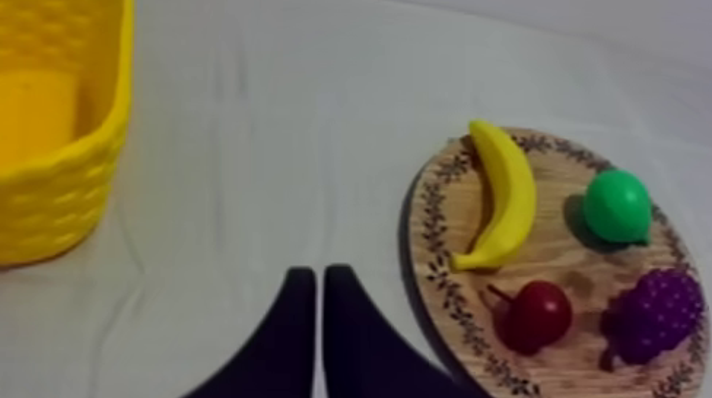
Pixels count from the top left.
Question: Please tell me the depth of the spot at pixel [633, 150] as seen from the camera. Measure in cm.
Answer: 63.3

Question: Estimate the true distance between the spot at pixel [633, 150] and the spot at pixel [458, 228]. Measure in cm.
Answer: 31.8

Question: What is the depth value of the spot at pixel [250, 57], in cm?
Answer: 55.2

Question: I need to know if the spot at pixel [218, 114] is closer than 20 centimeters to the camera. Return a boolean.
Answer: False

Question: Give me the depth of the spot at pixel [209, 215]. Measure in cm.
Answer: 42.1

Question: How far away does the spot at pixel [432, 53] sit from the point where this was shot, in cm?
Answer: 64.0

